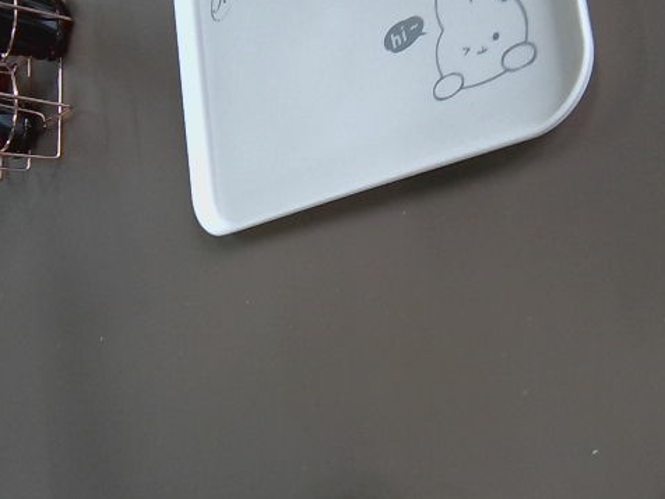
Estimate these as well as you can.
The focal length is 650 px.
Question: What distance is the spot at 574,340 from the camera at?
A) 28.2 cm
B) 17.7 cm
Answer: A

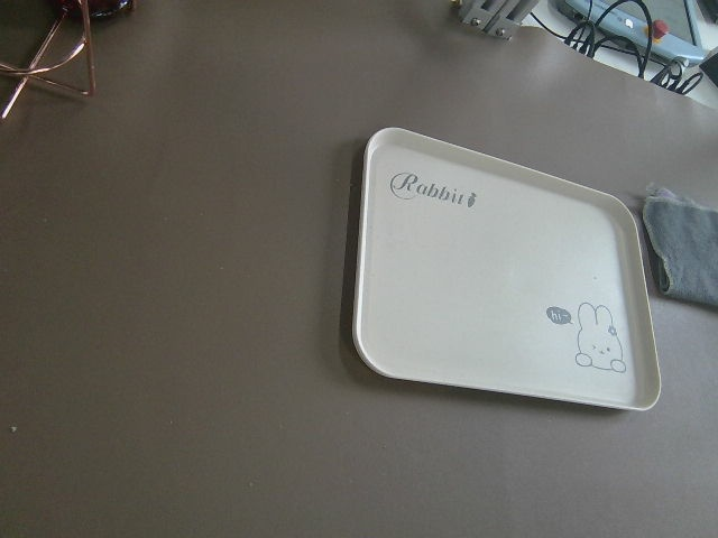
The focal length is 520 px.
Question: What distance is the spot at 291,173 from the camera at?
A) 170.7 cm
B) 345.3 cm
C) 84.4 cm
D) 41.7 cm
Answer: D

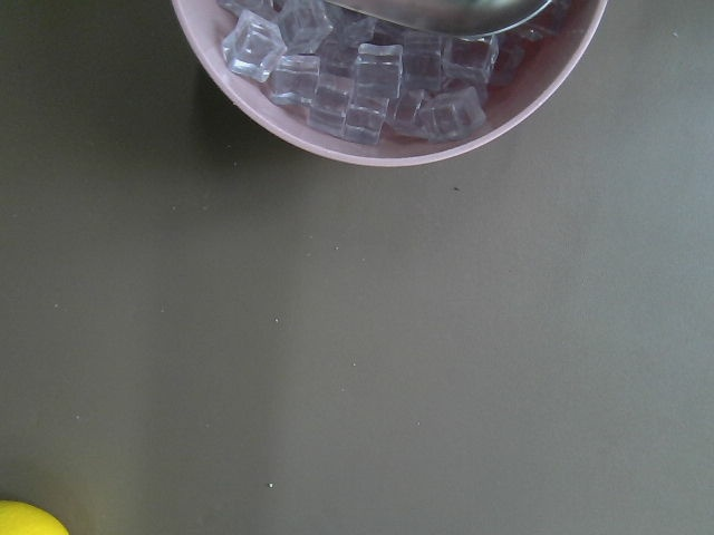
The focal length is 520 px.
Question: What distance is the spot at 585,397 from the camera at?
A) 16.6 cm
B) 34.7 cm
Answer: B

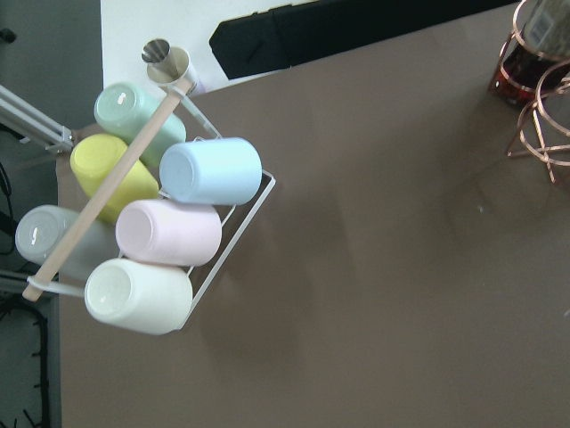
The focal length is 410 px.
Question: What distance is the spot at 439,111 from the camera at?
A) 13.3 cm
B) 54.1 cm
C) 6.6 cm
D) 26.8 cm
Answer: B

